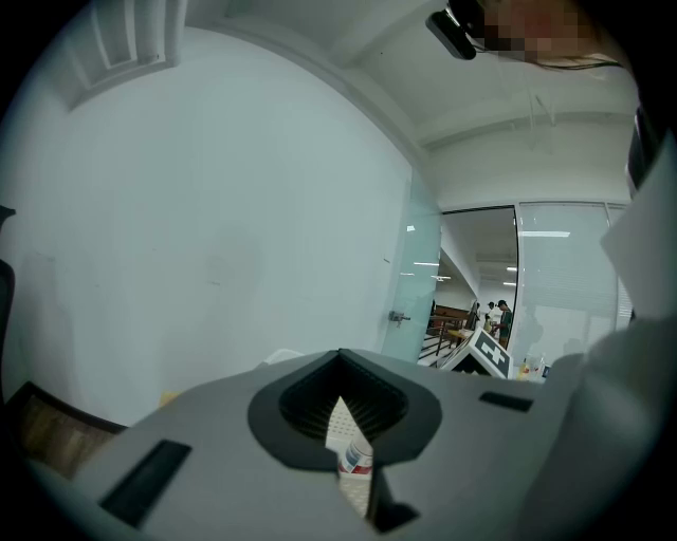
Question: Estimate the real-world distance between pixel <235, 273> and pixel <306, 188>. Round it. Reply in plain English.
Answer: Best guess: 55 centimetres.

Question: How far is pixel <227, 164> from where the picture was taken? Round it. Reply in plain English.
Answer: About 54 centimetres from the camera.

Question: Pixel <442, 200> and pixel <479, 288>: which one is nearer to the camera? Reply in plain English.
Answer: Pixel <442, 200> is closer to the camera.

Question: Pixel <313, 334> is how far from the camera? Round it. Reply in plain English.
Answer: The depth is 87 centimetres.

Question: How far is pixel <457, 291> from me, looking through this camera? Round it. Reply in plain English.
Answer: Its depth is about 398 centimetres.

Question: How far away from the viewer does pixel <235, 273> sit? Round it. Reply in plain English.
Answer: It's roughly 61 centimetres from the lens.

